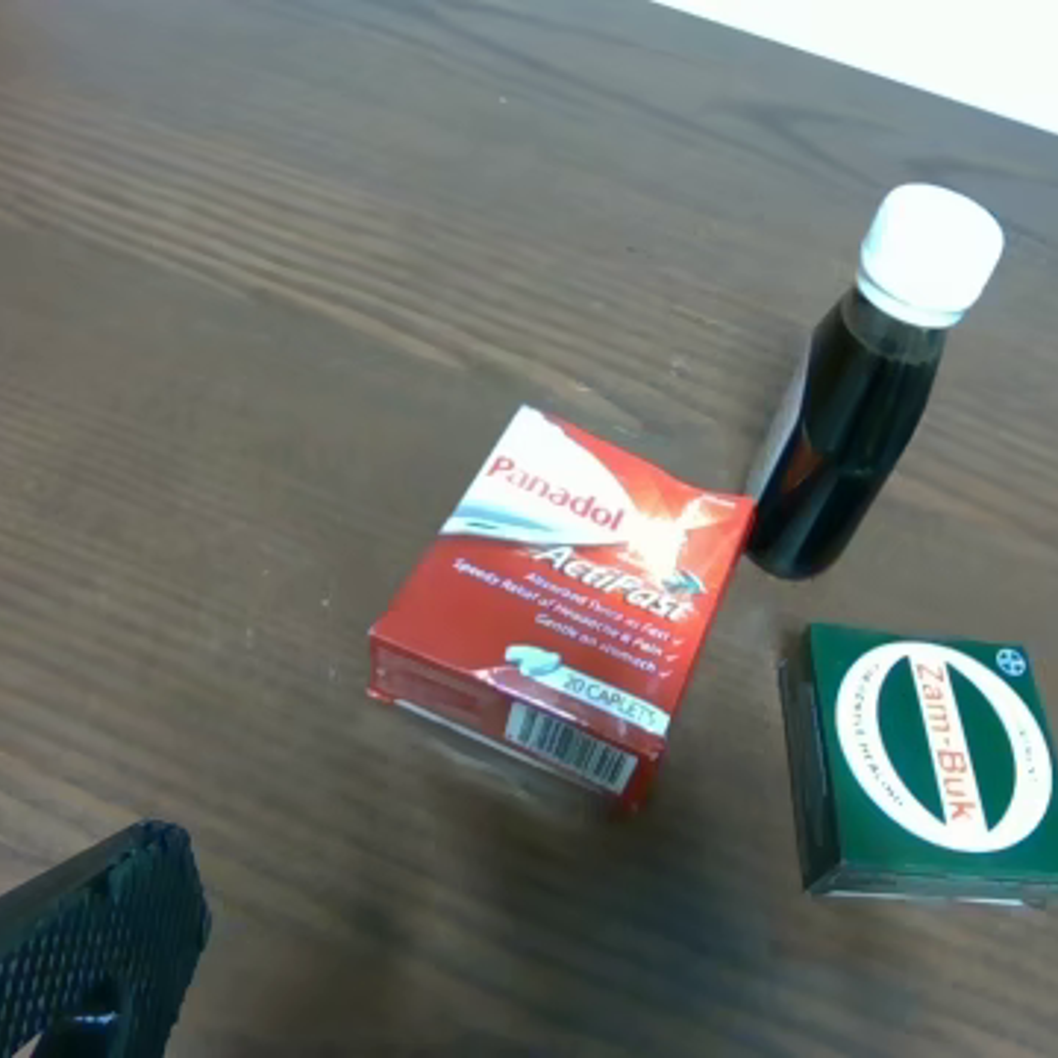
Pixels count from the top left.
The width across the green Zam-Buk box located at 933,812 works out to 6.5 centimeters.
Lengthwise, the dark bottle located at 853,398 comes in at around 11.4 centimeters.
For the red box located at 542,630, the width is 6.8 centimeters.
